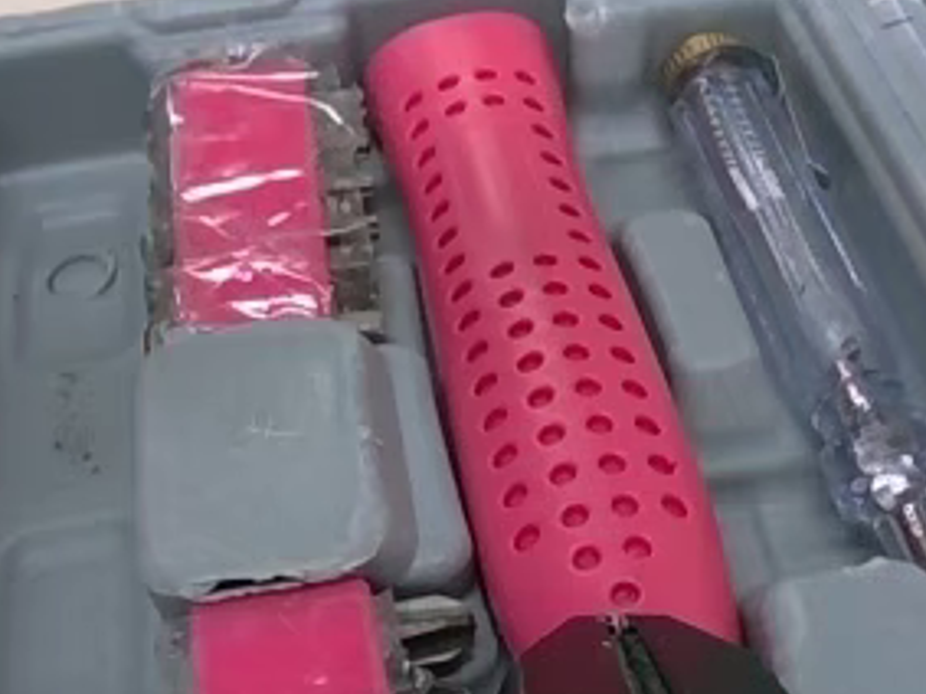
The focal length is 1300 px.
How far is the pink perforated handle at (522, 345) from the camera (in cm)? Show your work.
Real size ≈ 2.1 cm
Edge pixels: (436, 367), (639, 316)
Apparent size = √((639 − 436)² + (367 − 316)²) = 209 px
Depth = focal length × real size ÷ apparent size = 1300 × 2.1 ÷ 209 = 13.1 cm
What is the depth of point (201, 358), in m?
0.121
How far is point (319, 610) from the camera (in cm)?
10.7
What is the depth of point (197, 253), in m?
0.130
